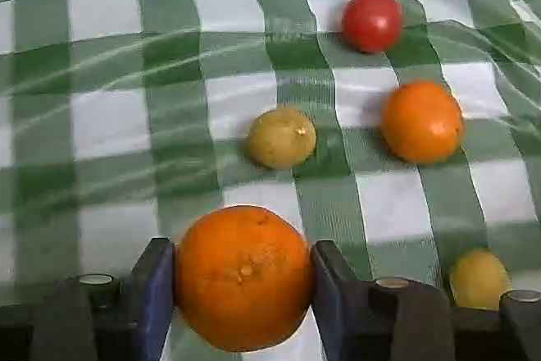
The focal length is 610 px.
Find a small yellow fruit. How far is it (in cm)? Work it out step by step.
Position in the image: (284, 138)
Edges: (249, 154), (311, 123)
Apparent span = sqrt((311 - 249)**2 + (154 - 123)**2) = 69 px
Physical span ~ 3.0 cm
Depth = focal length * physical span / apparent span = 610 * 3.0 / 69 = 26.5 cm
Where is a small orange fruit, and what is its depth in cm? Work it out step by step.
Position in the image: (243, 263)
Edges: (244, 206), (244, 351)
Apparent span = 351 - 206 = 145 px
Physical span ~ 3.3 cm
Depth = focal length * physical span / apparent span = 610 * 3.3 / 145 = 13.9 cm
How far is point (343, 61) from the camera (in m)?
0.295
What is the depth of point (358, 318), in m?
0.101
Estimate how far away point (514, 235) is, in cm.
26.3
